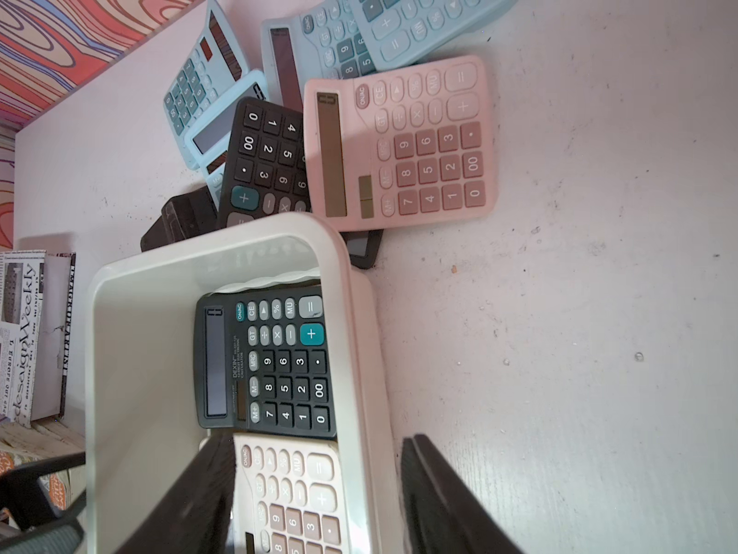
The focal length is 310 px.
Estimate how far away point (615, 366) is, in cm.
21.4
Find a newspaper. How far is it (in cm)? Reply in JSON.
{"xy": [17, 291], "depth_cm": 50.7}
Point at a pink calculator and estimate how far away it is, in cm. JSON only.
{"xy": [399, 129], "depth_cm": 25.4}
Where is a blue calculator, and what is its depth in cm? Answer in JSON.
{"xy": [214, 68], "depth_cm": 36.4}
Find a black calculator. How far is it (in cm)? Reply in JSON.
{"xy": [260, 337], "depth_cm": 29.0}
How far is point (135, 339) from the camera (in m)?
0.261
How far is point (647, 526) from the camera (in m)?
0.202
